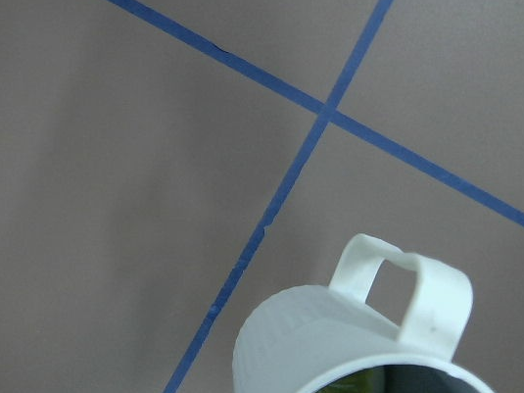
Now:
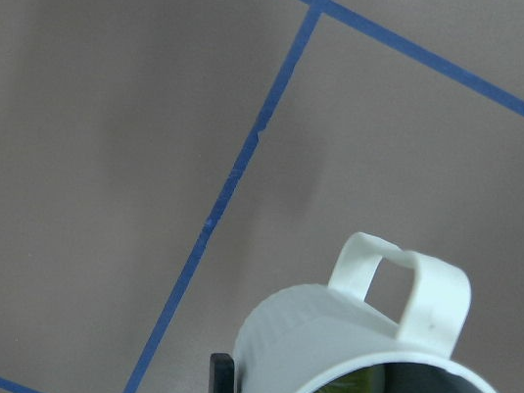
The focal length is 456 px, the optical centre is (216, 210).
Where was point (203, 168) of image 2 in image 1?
[210, 257]
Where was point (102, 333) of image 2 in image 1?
out of view
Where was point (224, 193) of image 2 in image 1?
[230, 282]
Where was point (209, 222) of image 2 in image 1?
[213, 309]
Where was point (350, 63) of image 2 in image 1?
[354, 168]
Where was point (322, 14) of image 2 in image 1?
[329, 123]
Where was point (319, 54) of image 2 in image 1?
[325, 158]
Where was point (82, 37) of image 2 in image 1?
[105, 133]
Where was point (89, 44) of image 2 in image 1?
[111, 139]
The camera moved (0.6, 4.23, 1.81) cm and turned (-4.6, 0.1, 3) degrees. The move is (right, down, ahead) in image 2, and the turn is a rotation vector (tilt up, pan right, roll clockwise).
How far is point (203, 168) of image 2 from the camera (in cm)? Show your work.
Match in image 1: (210, 257)
Lens distortion: small
Without the rotation = (210, 257) rotated by (4.6, -0.1, -3) degrees = (211, 221)
Parallax in y = 221 - 168 = 53 px
Pixels from centre = 221 - 210 = 11 px
Depth = (focal length · move down - pixels from centre · move ahead) / parallax = (456 · 4.23 - 11 · 1.81) / 53 = (1928.88 - 19.91) / 53 = 1908.97 / 53 = 36.0 cm
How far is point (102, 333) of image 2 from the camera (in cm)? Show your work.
Match in image 1: out of view, so can't triangulate
Estimated depth ≈ 39.3 cm
